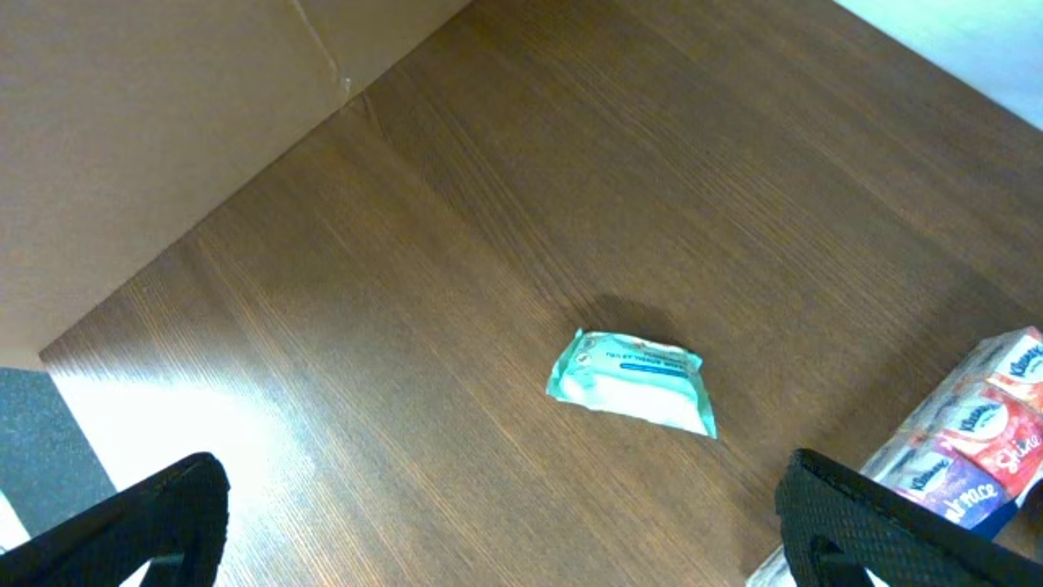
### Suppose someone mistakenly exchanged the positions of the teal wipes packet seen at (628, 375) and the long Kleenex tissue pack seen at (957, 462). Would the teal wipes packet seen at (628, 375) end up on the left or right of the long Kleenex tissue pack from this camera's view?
Right.

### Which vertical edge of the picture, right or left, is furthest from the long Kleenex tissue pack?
Left.

